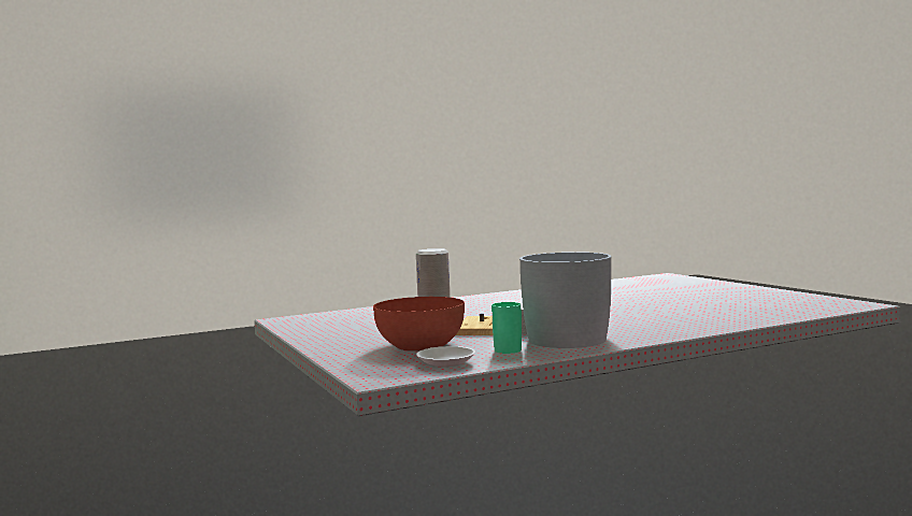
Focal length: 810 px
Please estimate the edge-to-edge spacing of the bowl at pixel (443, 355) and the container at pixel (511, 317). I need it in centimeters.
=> 4.9 cm
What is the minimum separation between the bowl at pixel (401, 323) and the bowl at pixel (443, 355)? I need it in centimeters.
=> 2.8 cm
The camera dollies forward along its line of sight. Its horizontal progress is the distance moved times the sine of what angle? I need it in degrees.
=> 84°
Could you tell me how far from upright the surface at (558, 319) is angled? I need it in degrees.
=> 6°
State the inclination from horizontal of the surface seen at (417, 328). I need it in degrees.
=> 76°
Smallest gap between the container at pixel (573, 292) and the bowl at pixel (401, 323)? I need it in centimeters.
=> 8.6 cm
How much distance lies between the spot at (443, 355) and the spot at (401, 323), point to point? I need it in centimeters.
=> 7.8 cm
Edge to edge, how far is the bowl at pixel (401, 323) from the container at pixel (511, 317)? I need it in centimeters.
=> 4.9 cm
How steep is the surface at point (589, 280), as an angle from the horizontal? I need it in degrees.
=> 89°
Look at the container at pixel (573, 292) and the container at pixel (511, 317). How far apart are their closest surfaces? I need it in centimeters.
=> 2.1 cm
